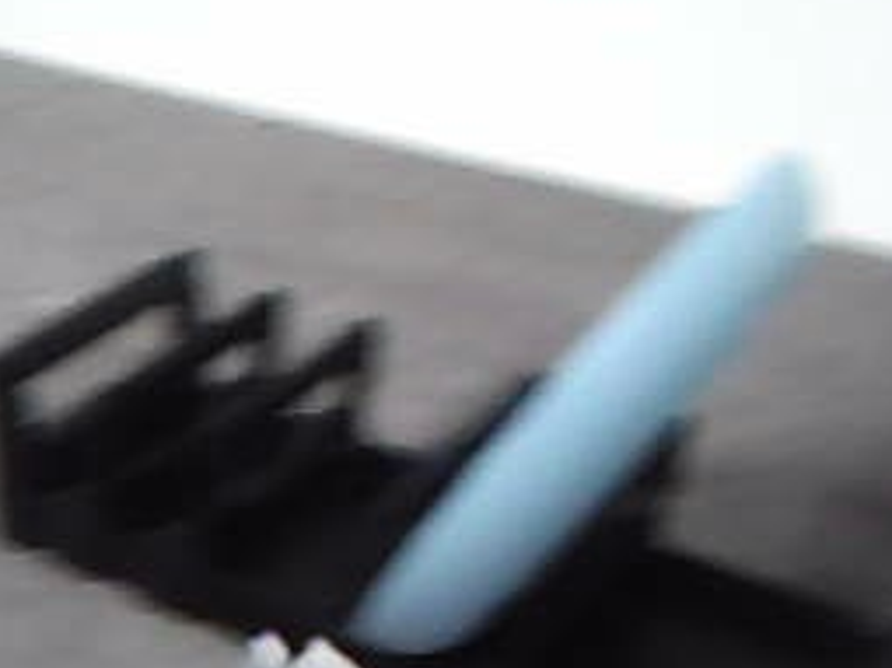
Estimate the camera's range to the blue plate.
16.0 in

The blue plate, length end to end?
7.3 in

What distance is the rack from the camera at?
20.9 in

